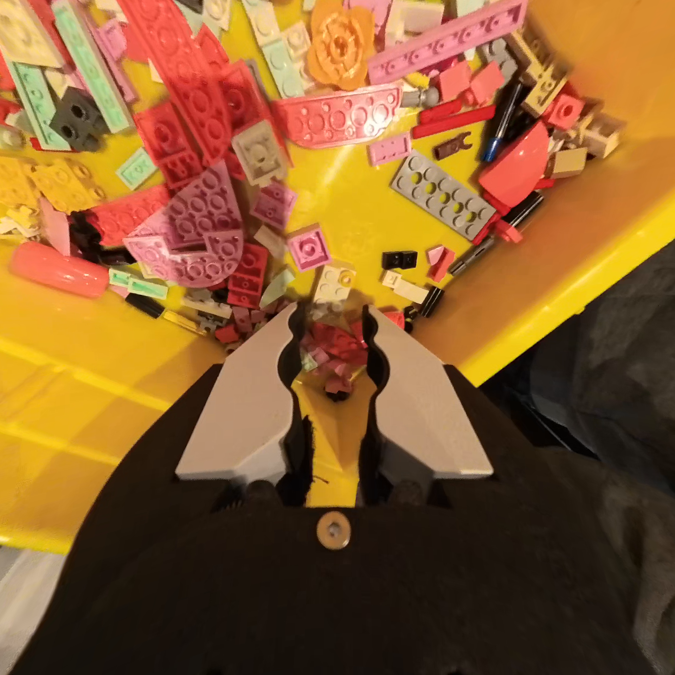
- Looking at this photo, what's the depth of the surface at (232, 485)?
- ~62 mm
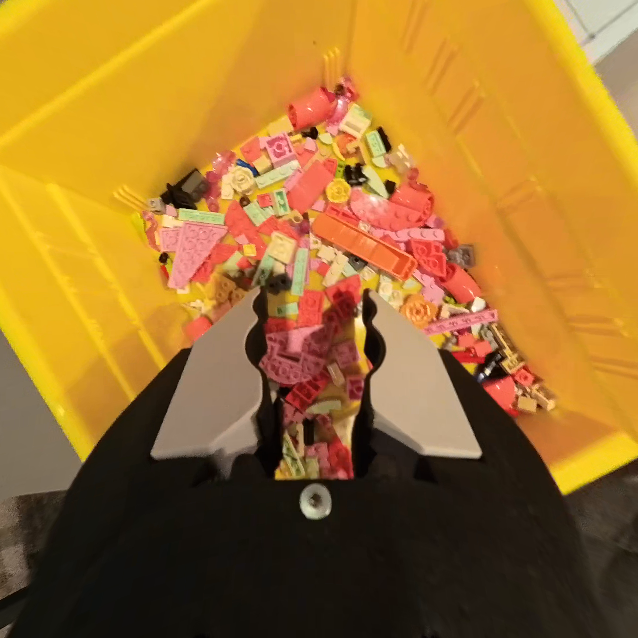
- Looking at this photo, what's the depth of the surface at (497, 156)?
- ~121 mm
